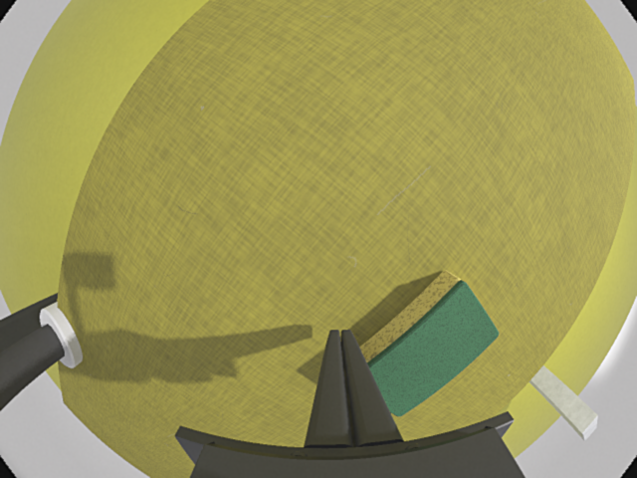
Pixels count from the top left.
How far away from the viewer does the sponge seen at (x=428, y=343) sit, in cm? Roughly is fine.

13 centimeters.

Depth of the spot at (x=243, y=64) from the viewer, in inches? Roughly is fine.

5 inches.

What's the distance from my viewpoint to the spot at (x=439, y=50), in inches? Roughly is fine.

5 inches.

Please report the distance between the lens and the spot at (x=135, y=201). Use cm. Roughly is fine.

15 centimeters.

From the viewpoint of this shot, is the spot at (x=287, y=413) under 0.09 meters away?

No.

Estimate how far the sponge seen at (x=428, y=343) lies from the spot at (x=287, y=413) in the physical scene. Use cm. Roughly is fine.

14 centimeters.

